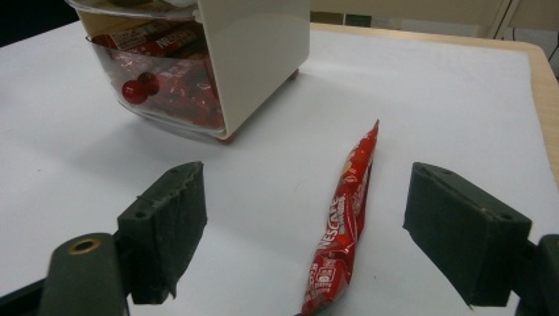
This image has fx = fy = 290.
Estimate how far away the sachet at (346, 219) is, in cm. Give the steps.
True size ≈ 2.0 cm
Edges: (329, 215), (362, 224)
Size in the image = √((362 - 329)² + (224 - 215)²) = 34 px
Distance = focal length × true size / size in the image = 290 × 2.0 / 34 = 17.1 cm
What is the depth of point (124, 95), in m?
0.20
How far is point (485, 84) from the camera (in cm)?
29.1
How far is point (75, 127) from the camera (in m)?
0.28
